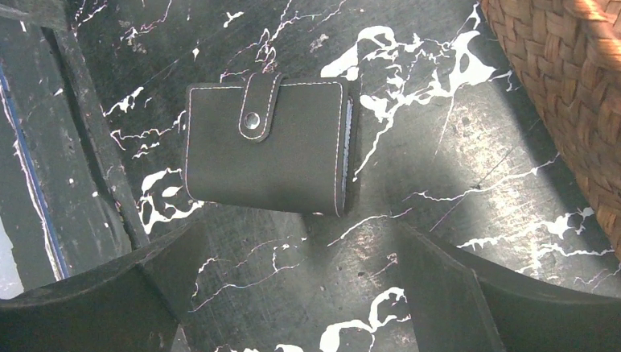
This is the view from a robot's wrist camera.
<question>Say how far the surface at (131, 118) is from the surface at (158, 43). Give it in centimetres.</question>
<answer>5.9 cm</answer>
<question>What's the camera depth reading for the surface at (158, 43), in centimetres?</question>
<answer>25.1 cm</answer>
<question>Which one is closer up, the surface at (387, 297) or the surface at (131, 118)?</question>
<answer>the surface at (387, 297)</answer>
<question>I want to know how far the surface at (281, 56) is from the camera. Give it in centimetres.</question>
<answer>21.9 cm</answer>
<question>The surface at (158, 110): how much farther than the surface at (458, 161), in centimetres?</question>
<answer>6.7 cm</answer>
